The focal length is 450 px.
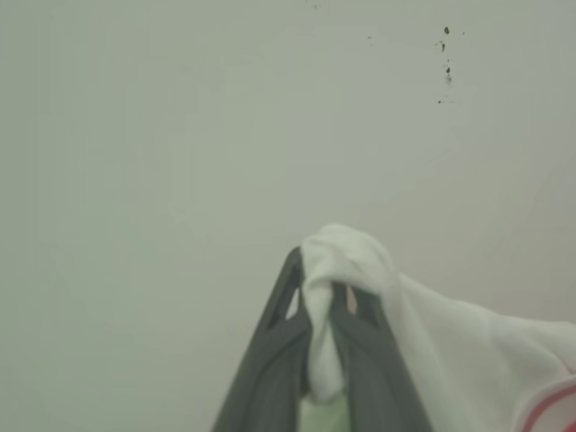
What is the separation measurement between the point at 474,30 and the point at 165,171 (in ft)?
0.774

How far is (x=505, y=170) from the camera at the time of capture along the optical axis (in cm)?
29.6

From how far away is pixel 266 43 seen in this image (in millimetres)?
310

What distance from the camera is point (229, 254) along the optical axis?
1.015ft

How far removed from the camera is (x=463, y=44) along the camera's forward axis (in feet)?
1.001

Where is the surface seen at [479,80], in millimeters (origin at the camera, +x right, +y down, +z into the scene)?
(131, -94, 298)

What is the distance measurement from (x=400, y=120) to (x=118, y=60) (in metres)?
0.193

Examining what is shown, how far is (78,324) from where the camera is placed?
31.6 cm

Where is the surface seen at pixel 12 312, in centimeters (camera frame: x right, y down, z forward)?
(-18.4, 6.5, 32.0)

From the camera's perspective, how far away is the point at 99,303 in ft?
1.034

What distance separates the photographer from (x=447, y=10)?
31.0 cm

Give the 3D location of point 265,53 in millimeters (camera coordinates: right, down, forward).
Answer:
(-14, -109, 309)

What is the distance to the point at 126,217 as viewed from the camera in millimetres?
314

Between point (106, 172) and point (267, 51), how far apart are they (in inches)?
5.30

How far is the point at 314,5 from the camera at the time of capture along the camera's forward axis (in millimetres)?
309

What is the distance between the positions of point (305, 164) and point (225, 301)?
0.107m

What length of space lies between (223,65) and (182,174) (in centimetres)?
7.8

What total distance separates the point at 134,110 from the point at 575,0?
0.330 m
